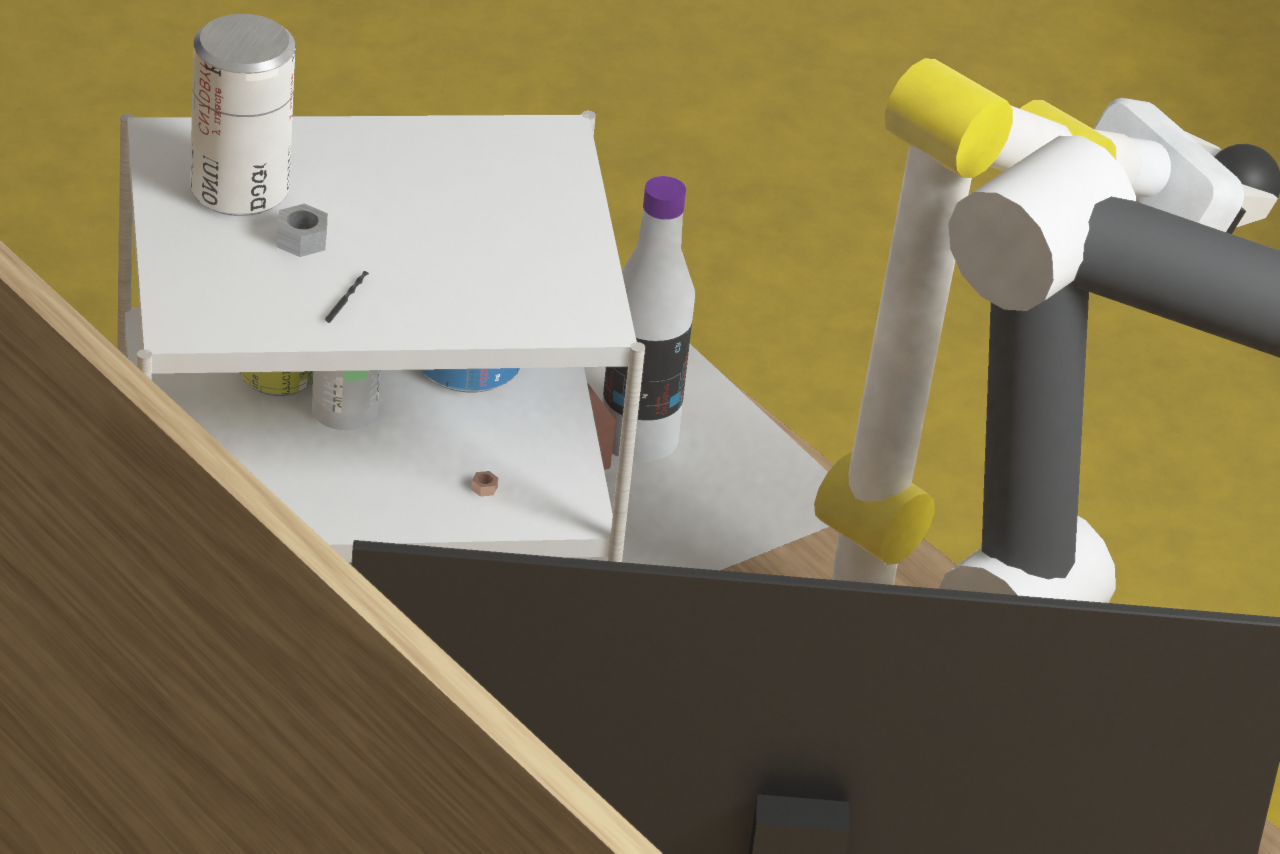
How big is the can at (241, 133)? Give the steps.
Physical size ~ 13.4 cm
Opposite edges: (239, 215), (245, 14)
Size in pixels = sqrt((245 - 239)**2 + (215 - 14)**2) = 201 px
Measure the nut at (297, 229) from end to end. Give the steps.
Physical size ~ 3.2 cm
Opposite edges: (277, 228), (326, 231)
Size in pixels = sqrt((326 - 277)**2 + (231 - 228)**2) = 49 px
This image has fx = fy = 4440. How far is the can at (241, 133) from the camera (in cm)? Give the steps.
Distance = focal length * physical size / size in pixels = 4440 * 13.4 / 201 = 296.0 cm
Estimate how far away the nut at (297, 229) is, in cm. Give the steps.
Distance = focal length * physical size / size in pixels = 4440 * 3.2 / 49 = 290.0 cm
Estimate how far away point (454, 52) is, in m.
5.028
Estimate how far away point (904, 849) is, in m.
2.670
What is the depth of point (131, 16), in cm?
503.0
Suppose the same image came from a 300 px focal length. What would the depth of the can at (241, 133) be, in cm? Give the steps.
Distance = focal length * physical size / size in pixels = 300 * 13.4 / 201 = 20.0 cm
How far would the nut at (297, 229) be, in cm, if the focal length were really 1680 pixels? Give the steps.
Distance = focal length * physical size / size in pixels = 1680 * 3.2 / 49 = 109.7 cm
